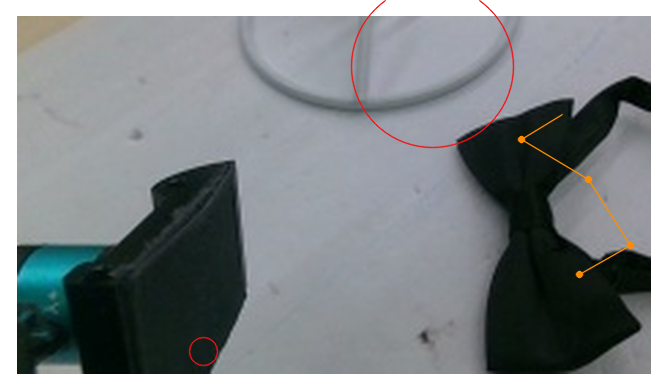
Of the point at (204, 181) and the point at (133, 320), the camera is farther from the point at (204, 181).
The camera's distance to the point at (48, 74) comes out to 301mm.
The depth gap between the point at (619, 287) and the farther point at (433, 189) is 41mm.
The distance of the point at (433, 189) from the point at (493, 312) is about 58mm.
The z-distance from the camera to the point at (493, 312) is 190mm.
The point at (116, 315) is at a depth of 69mm.
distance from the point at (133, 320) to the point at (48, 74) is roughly 268mm
